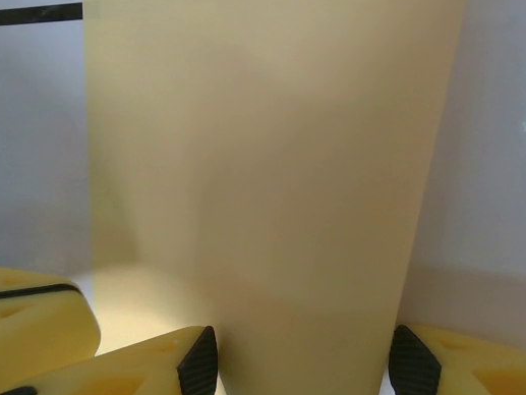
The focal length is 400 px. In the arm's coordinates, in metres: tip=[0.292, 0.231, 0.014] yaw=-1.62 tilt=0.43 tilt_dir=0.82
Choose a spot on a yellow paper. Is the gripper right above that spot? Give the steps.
Yellow paper: pixel (266, 80)
Spot straight below the gripper: (308, 343)
Gap right in the picture ≈ -0.008 m
Gap up in the picture ≈ 0.060 m
Picture right, in the arm's axes = (cos(yaw), sin(yaw)) = (cos(-1.62), sin(-1.62)) = (-0.049, -0.999)
Picture up, in the arm's axes = (-sin(yaw), cos(yaw)) = (0.999, -0.049)
Move = gap right * picture right + gap up * picture up = -0.008 * (-0.049, -0.999) + 0.060 * (0.999, -0.049) = (0.060, 0.005) m
New position = tip + move = (0.292, 0.231) + (0.060, 0.005) = (0.352, 0.236) m
Distance to move = sqrt(0.060^2 + 0.005^2) = 0.060 m
Lined up (within 0.02 m)? 0.060 >= 0.02, so no
